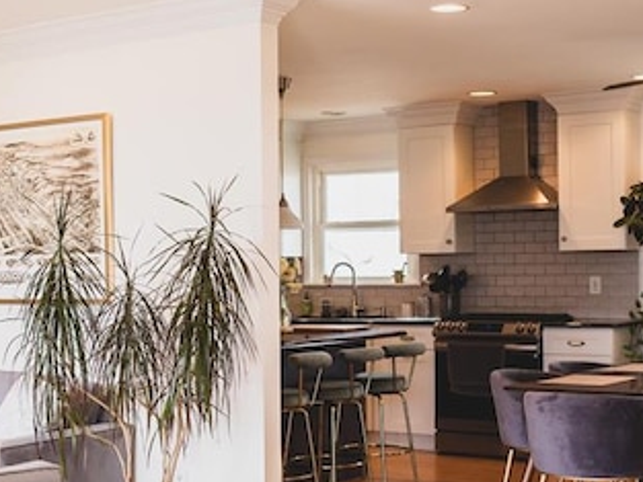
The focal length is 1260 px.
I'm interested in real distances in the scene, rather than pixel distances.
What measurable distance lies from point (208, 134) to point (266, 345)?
0.97 meters

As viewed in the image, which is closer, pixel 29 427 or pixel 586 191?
pixel 29 427

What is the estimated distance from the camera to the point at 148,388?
5188 mm

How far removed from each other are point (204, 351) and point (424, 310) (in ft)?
16.2

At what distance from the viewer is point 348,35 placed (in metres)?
6.54

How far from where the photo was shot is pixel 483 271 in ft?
31.4

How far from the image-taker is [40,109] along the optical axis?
6.17 meters

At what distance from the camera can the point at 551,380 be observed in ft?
20.1

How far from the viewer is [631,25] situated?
21.3 feet

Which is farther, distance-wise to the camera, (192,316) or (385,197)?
(385,197)

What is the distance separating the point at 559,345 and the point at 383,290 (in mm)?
1863

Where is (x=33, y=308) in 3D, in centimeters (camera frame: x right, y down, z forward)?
(-120, 28, 516)

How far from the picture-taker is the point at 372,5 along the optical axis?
18.9 feet

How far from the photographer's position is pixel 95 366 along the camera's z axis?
5274mm

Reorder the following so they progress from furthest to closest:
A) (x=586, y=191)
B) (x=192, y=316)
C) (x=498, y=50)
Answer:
(x=586, y=191) → (x=498, y=50) → (x=192, y=316)

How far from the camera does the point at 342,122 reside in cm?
1027

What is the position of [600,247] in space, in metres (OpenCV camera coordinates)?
(1.91, 0.05, 8.83)

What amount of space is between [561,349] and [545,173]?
143cm

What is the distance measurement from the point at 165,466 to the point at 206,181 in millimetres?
1283

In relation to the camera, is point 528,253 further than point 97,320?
Yes

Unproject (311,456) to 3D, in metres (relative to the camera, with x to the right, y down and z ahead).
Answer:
(-0.06, 1.21, 7.04)

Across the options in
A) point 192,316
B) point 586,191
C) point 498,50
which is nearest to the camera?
point 192,316

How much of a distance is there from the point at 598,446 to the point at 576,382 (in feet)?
2.19
